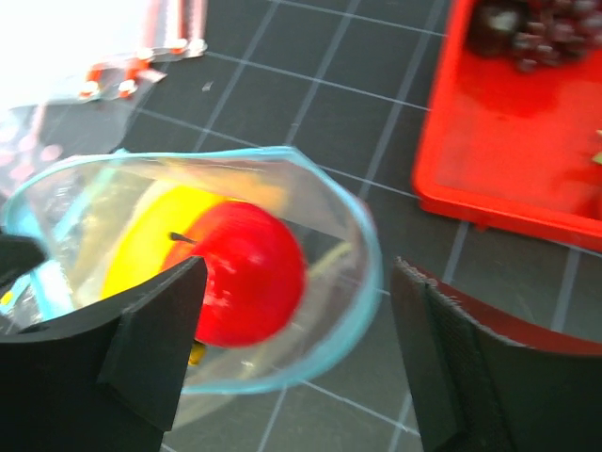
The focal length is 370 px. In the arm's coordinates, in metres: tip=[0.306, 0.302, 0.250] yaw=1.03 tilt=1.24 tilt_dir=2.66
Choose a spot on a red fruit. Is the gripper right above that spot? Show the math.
Red fruit: pixel (251, 253)
Where the gripper would land: (335, 325)
Gap right in the picture ≈ -0.027 m
Gap up in the picture ≈ 0.015 m
Picture right, in the arm's axes = (cos(yaw), sin(yaw)) = (cos(1.03), sin(1.03)) = (0.515, 0.857)
Picture up, in the arm's axes = (-sin(yaw), cos(yaw)) = (-0.857, 0.515)
Move = gap right × picture right + gap up × picture up = -0.027 × (0.515, 0.857) + 0.015 × (-0.857, 0.515) = (-0.027, -0.015) m
Goal = tip + move = (0.306, 0.302) + (-0.027, -0.015) = (0.279, 0.287) m
Length of the move = √((-0.027)² + (-0.015)²) = 0.031 m
Lined up (within 0.02 m)? 0.031 ≥ 0.02, so no
